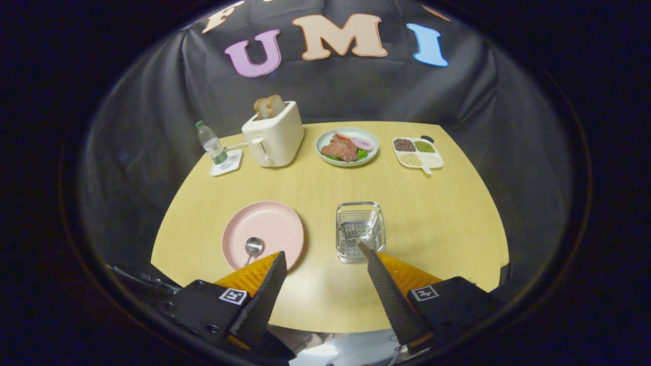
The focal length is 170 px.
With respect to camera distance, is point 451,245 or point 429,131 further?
point 429,131

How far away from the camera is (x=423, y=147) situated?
485 millimetres

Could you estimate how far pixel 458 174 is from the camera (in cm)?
42.2

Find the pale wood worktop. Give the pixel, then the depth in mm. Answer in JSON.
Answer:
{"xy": [315, 193], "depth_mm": 433}

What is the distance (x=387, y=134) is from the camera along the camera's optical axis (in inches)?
23.07

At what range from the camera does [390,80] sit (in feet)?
1.734

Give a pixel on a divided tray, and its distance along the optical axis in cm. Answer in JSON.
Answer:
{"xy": [417, 152], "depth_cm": 46.8}

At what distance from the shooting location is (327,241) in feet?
1.113

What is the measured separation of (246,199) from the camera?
0.437m

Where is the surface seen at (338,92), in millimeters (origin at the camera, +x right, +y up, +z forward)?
(43, 495, 622)

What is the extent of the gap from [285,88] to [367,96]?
0.376 metres

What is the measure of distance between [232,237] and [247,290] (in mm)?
335

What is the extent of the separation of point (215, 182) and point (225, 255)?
34.0 centimetres

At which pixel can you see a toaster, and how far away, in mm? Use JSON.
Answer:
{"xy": [273, 135], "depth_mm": 410}

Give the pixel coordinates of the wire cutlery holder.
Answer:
(360, 231)

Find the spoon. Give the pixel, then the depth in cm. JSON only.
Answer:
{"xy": [252, 248], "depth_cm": 32.3}

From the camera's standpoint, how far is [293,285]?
27.1cm

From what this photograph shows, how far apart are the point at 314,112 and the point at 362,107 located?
0.227m

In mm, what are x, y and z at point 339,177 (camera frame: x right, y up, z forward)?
(30, 41, 463)

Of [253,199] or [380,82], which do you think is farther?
[380,82]

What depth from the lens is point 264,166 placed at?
20.01 inches

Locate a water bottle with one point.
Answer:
(211, 144)

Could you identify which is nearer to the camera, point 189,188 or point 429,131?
point 189,188
